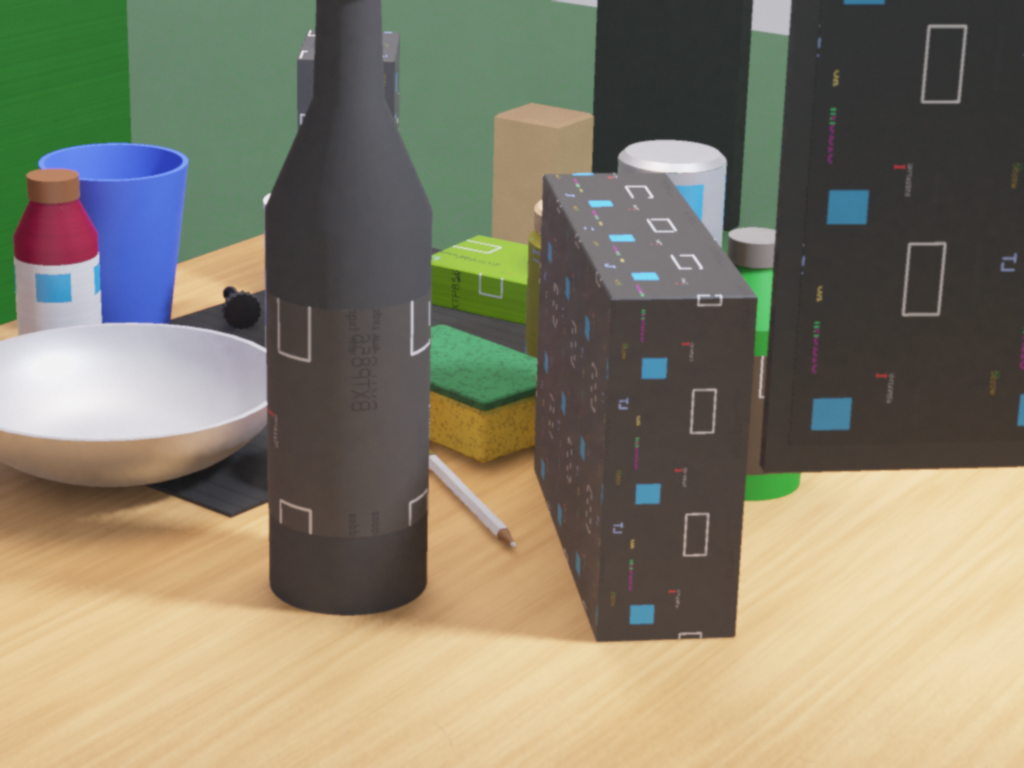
> Tell me the distance from the camera to the cup at x=131, y=223.
A: 0.4 m
B: 1.4 m
C: 0.7 m
B
> What distance is the pencil at x=470, y=500 from the camera at?
A: 2.5 m
B: 1.2 m
C: 5.2 m
D: 11.1 m
B
> Depth reading at the bottle at x=55, y=256?
A: 1.3 m
B: 2.5 m
C: 4.7 m
A
> Is the surface at x=51, y=169 in front of the surface at x=883, y=251, as seen from the camera?
A: Yes
B: No
B
> Which is the more faraway one, the surface at x=433, y=113 or the surface at x=189, y=400?
A: the surface at x=189, y=400
B: the surface at x=433, y=113
B
> The surface at x=720, y=217 — depth?
A: 2.5 m
B: 1.4 m
B
> Next, the distance between the cup at x=131, y=223 and the pencil at x=470, y=500.
A: 0.3 m
B: 0.2 m
A
